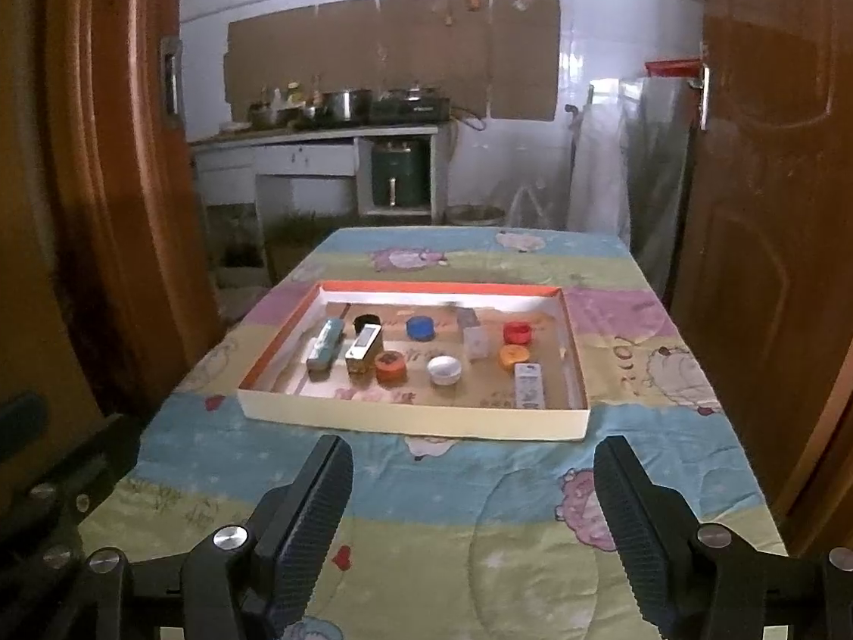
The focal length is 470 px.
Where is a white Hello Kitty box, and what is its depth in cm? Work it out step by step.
Location: (285, 382)
Endpoints: (260, 355), (580, 363)
Apparent size = √((580 - 260)² + (363 - 355)²) = 320 px
True size ≈ 31.4 cm
Depth = focal length · true size / apparent size = 470 · 31.4 / 320 = 46.1 cm
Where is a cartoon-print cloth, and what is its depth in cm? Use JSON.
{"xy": [474, 638], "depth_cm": 22.1}
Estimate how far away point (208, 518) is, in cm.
27.8
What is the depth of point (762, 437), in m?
0.719
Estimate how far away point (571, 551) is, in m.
0.276
